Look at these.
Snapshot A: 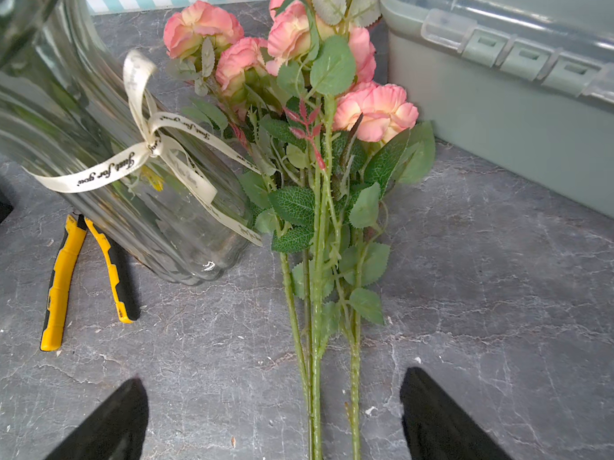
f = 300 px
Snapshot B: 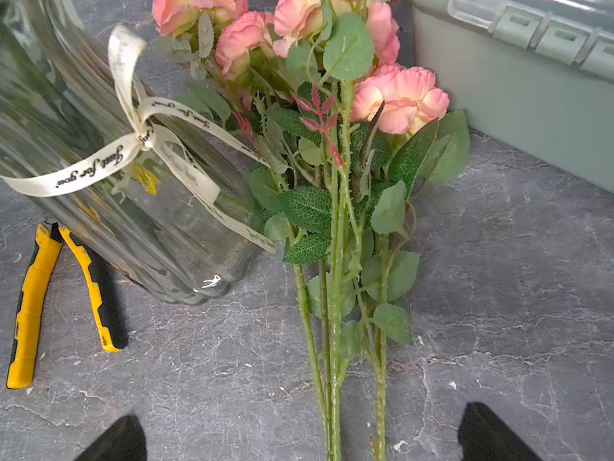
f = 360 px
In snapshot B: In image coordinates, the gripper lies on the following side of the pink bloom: left.
